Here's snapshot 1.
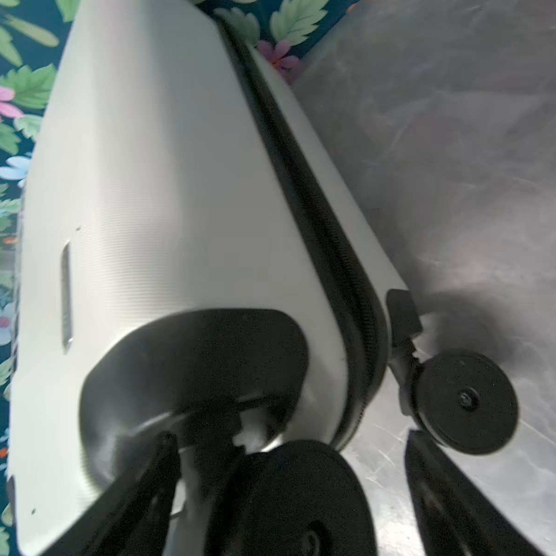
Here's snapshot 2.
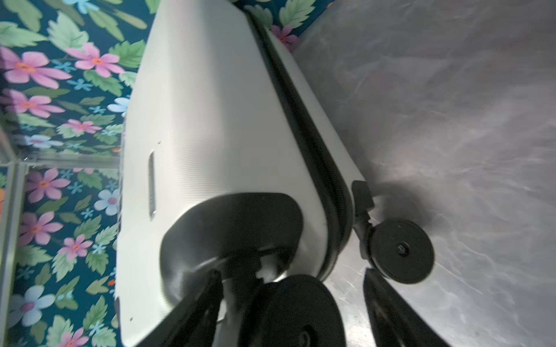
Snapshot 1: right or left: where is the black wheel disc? right
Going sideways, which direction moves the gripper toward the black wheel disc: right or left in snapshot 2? right
